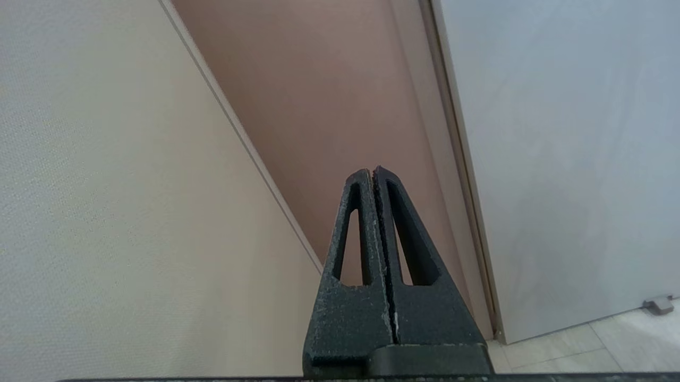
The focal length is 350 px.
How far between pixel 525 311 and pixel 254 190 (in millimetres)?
608

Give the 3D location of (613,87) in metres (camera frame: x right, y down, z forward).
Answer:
(0.383, -0.153, 0.475)

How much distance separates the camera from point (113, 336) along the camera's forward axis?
7.81 inches

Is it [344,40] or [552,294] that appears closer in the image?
[344,40]

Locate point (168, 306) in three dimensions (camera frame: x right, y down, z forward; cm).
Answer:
(-12.4, 7.9, 24.5)

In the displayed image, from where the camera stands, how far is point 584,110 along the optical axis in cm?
49.2

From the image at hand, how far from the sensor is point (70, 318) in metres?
0.18

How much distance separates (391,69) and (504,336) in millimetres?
620

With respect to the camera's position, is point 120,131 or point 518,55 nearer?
point 120,131

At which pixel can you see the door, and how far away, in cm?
(557, 132), 50.9 cm

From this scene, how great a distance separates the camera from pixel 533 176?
0.55 m

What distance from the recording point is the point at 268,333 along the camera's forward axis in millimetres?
362

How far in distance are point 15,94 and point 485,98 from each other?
496mm

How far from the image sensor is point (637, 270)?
64.7 centimetres

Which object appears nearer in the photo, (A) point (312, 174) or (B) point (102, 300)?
(B) point (102, 300)

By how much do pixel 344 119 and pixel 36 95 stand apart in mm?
400

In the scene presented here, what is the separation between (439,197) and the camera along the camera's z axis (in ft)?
2.00

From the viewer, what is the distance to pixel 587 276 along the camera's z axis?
25.74 inches
